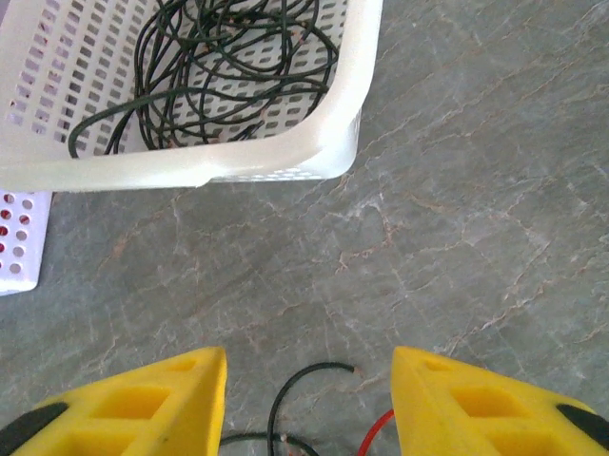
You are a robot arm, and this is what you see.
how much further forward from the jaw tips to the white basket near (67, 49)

Looks like 0.237 meters.

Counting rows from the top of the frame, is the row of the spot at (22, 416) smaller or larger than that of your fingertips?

The row number is larger for the spot at (22, 416).

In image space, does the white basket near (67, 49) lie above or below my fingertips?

In the photo, the white basket near (67, 49) is above the fingertips.

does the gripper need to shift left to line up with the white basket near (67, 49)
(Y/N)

Y

